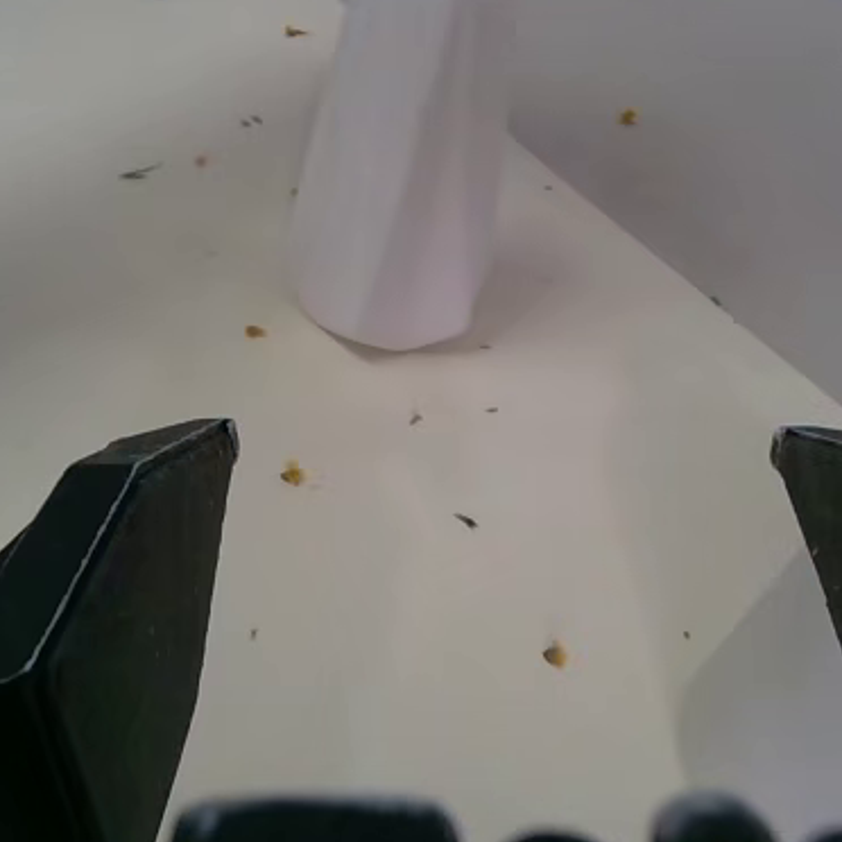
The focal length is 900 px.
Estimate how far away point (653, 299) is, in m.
0.394
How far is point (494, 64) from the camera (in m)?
0.271
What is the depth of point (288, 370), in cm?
32.1
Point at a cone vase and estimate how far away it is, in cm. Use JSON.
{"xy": [406, 109], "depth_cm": 27.1}
